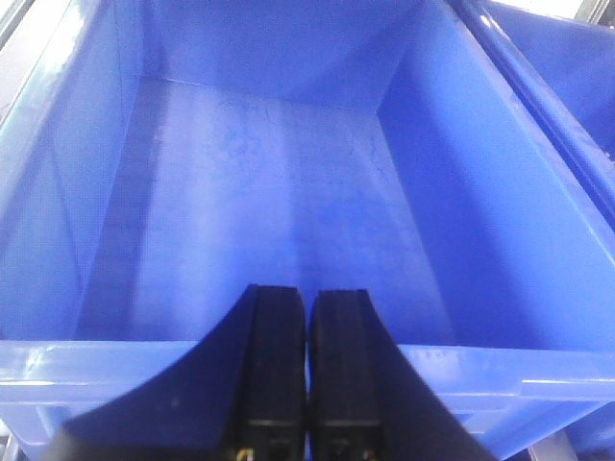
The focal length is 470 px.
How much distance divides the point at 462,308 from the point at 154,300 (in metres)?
0.262

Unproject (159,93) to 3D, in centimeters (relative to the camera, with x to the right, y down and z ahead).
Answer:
(-16.0, -13.7, 56.5)

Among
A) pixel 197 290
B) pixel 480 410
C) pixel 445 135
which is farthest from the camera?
pixel 445 135

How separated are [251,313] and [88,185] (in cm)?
29.3

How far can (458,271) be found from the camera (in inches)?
16.83

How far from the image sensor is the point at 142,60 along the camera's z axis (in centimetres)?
55.8

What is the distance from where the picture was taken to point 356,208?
1.673ft

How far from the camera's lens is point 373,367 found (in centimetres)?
8.7

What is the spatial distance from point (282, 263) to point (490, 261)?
0.176m

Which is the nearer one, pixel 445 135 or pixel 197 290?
pixel 197 290

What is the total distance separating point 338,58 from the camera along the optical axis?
587 millimetres

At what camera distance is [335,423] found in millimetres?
73

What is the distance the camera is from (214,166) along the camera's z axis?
50.3 cm

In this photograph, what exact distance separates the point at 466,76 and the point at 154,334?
35.1 cm

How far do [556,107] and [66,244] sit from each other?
14.64 inches

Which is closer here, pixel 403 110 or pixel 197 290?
pixel 197 290

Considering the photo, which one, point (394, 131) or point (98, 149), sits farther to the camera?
point (394, 131)

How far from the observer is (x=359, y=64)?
596mm

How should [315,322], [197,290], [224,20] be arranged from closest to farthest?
[315,322] → [197,290] → [224,20]

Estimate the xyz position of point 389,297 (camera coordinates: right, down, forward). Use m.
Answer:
(0.087, 0.081, 0.437)

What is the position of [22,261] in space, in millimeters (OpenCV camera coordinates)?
(-131, 25, 231)

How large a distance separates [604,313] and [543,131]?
0.476 ft

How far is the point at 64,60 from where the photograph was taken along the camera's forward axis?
286 millimetres
